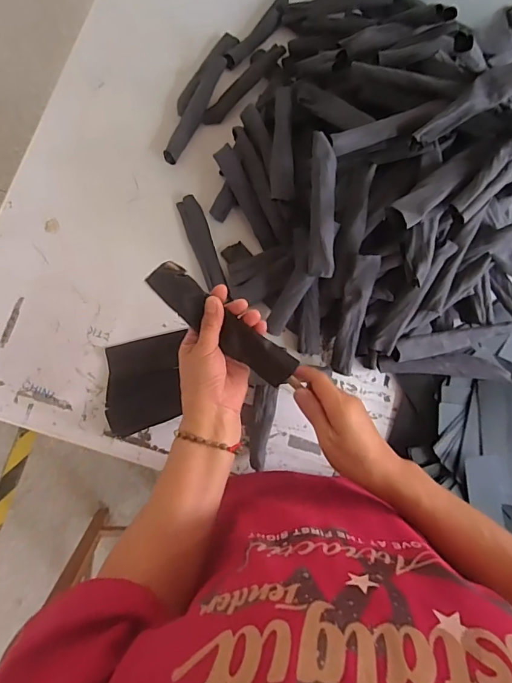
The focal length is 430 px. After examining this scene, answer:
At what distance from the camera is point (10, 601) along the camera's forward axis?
1311mm

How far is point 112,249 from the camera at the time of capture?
0.669 metres

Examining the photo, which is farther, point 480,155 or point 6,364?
point 6,364

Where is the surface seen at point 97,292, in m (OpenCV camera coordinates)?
(-0.250, -0.079, 0.664)

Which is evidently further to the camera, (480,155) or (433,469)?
(433,469)

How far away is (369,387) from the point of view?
27.25 inches

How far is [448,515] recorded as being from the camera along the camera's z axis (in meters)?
0.426

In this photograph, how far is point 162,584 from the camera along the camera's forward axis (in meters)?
0.385

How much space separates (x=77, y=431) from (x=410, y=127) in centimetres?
62.0

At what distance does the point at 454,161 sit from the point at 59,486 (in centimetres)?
137.3

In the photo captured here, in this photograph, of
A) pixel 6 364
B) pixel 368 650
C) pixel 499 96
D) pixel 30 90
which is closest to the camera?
pixel 368 650

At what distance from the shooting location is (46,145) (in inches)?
26.82

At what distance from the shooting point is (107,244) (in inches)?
26.35

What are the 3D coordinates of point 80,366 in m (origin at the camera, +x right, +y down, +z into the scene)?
(-0.269, 0.035, 0.653)

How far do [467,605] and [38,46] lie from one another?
6.717ft

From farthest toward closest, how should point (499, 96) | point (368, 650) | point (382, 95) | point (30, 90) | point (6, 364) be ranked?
point (30, 90)
point (6, 364)
point (382, 95)
point (499, 96)
point (368, 650)

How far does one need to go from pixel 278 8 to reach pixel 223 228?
0.422 meters

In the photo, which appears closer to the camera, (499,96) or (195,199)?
(499,96)

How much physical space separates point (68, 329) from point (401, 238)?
1.652 ft

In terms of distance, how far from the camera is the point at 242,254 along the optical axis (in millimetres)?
682

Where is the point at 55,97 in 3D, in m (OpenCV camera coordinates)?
(-0.350, -0.426, 0.689)

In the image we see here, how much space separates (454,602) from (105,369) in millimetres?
516

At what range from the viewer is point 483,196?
52.5 cm
